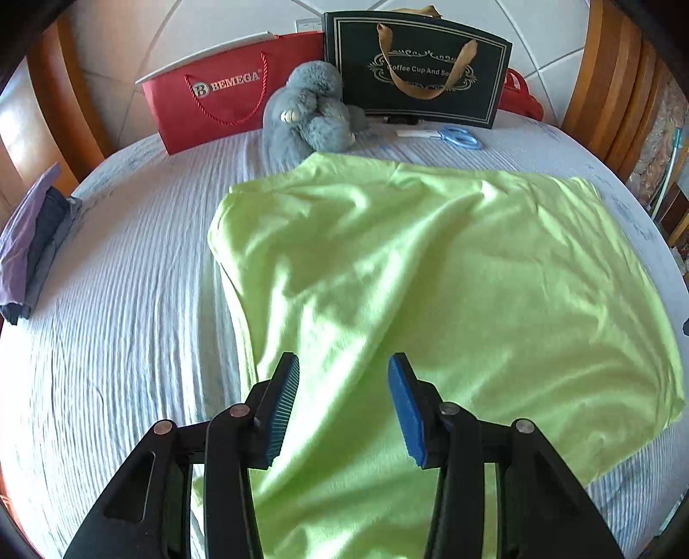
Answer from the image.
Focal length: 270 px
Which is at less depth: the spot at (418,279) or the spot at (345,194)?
the spot at (418,279)

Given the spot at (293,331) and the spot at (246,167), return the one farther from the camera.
the spot at (246,167)

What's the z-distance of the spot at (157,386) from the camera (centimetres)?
15.5 centimeters

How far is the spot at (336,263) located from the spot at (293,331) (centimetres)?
6.1 centimeters

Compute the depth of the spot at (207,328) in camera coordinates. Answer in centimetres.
17.9 centimeters

